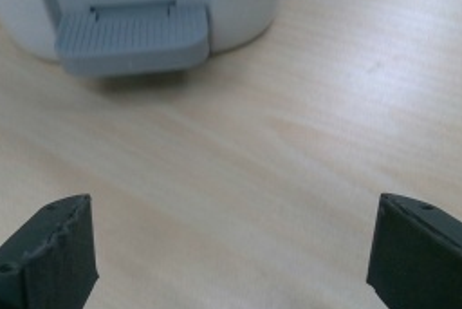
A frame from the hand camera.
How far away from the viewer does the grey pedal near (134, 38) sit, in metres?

About 0.170 metres from the camera.

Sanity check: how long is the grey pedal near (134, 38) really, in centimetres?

That's around 6.7 centimetres.

